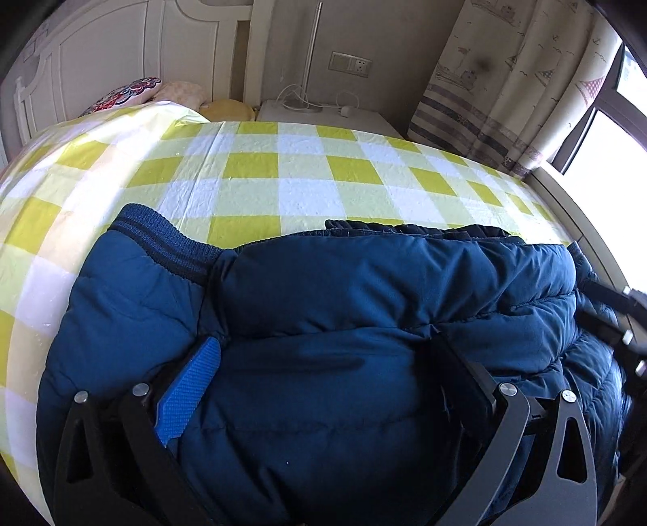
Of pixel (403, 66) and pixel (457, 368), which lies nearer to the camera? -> pixel (457, 368)
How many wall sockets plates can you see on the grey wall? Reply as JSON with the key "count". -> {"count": 1}
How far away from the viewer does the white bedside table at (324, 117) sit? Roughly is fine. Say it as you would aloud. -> seventy-three centimetres
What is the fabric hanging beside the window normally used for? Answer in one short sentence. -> It is a curtain, used to block light and give privacy.
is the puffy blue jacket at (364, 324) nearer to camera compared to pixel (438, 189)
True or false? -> true
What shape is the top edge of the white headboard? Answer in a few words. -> Curved, like an arch
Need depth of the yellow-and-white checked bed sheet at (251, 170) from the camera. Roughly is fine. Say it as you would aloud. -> twenty-two centimetres
